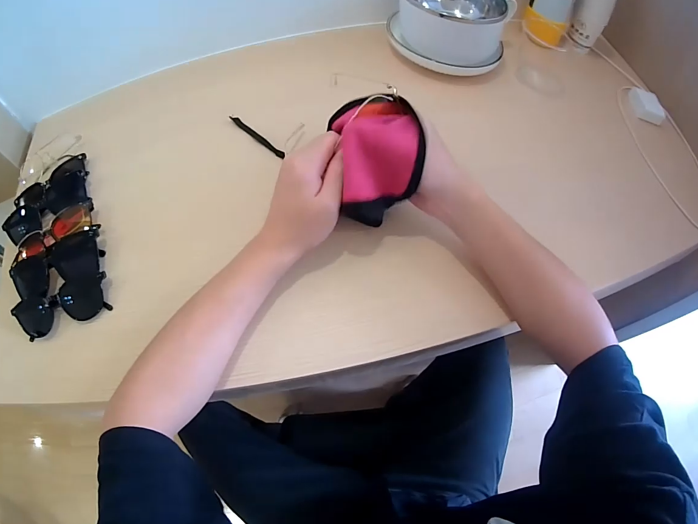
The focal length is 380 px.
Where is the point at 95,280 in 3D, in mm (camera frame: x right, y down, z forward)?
(-271, 22, 336)

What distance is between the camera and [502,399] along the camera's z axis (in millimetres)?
582

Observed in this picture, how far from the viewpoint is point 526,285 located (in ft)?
1.047

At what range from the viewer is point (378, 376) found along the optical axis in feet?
3.398

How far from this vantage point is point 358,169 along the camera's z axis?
0.998 feet

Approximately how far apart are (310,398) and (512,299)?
30.51 inches

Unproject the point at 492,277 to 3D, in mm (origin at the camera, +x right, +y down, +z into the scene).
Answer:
(139, 15, 342)

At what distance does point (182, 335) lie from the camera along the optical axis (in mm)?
284

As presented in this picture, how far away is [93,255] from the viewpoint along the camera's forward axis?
1.130ft

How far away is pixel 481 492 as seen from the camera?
0.479 meters

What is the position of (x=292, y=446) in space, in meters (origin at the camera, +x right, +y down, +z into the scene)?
(-0.092, 0.333, 0.611)

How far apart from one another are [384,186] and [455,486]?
0.463 metres

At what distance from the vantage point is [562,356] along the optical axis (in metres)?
0.312

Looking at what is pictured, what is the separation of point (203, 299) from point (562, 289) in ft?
1.060

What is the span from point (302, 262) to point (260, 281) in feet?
0.182

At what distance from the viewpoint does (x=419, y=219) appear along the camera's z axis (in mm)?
381
